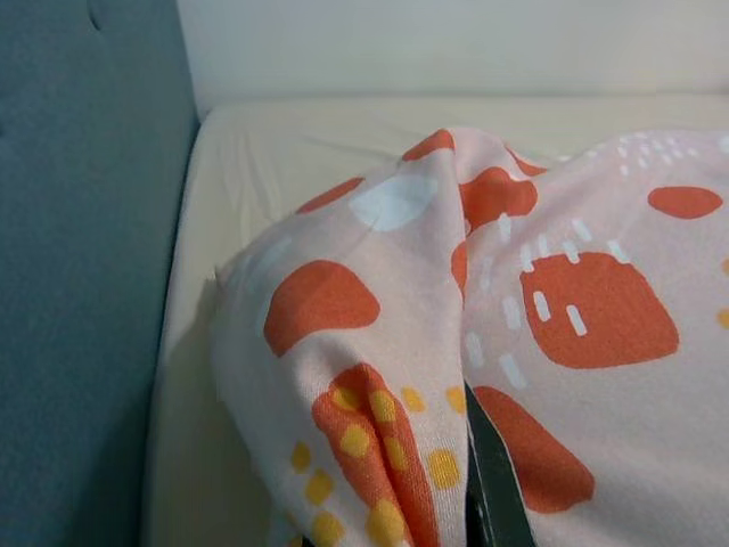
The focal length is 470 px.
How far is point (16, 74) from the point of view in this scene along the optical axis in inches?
10.38

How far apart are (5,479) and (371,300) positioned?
24.3 centimetres

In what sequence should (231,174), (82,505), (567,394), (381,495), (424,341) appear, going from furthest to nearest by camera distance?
(231,174), (82,505), (567,394), (424,341), (381,495)

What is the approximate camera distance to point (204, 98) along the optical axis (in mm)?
841

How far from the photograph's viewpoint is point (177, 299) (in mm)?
489

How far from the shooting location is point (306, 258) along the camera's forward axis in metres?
0.103

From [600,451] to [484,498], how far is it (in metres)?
0.042

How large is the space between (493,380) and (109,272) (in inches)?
14.41

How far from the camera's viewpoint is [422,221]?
11.6cm

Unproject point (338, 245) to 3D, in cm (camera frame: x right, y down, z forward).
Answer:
(-0.7, -0.6, 10.6)

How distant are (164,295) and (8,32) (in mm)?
321

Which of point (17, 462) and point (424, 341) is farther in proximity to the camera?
point (17, 462)

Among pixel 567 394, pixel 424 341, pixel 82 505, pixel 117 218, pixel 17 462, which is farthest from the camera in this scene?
pixel 117 218

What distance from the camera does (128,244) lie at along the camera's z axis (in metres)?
0.430

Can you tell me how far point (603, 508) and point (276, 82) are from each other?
2.925ft

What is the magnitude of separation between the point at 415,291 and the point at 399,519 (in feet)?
0.150

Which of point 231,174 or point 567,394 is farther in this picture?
point 231,174

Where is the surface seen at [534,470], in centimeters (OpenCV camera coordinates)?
(2.9, 3.5, 8.2)

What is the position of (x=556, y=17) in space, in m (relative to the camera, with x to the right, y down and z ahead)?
(0.352, -0.484, 0.873)

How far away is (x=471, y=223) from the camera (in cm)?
14.2

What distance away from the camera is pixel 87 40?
36.7 centimetres

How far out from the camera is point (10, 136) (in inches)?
9.90

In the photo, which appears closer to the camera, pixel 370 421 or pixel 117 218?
pixel 370 421
